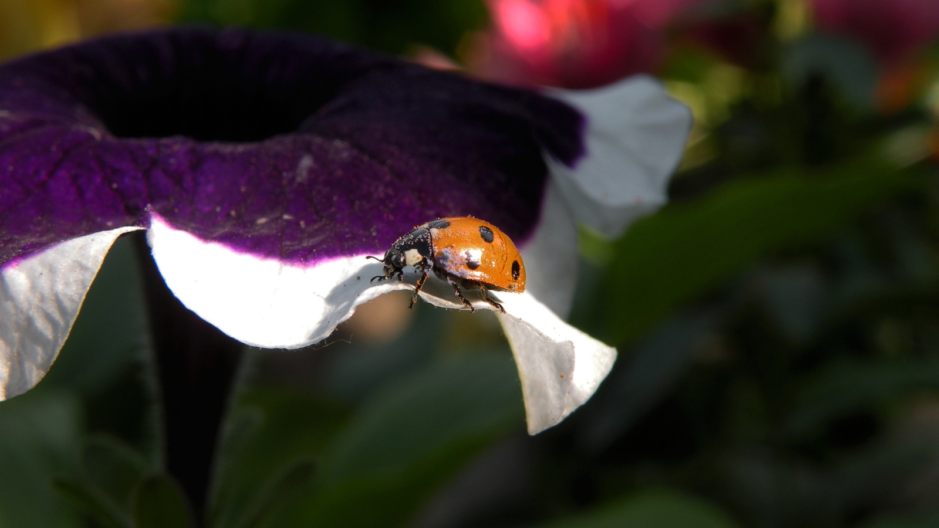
**Estimate the distance between the camera and the blurred green leaf located at [732, 236]. (Unit: centimetres) Use a full sentence.**
The range from the camera to the blurred green leaf located at [732, 236] is 10.3 cm.

**What's the range from the camera to the spot at pixel [588, 203]? (Unit: centimetres) Use a full sentence.**
The z-distance from the camera to the spot at pixel [588, 203] is 7.2 cm.

**Estimate the distance between the camera and the orange shell located at [477, 253]. (Unit: centimetres) Use a full sentence.**
The scene depth at the orange shell located at [477, 253] is 6.0 cm.

**14 cm — is the spot at pixel [413, 146] closer than that to the camera?**
Yes

**Are the camera and the spot at pixel [16, 156] less than 4 cm apart?**
No

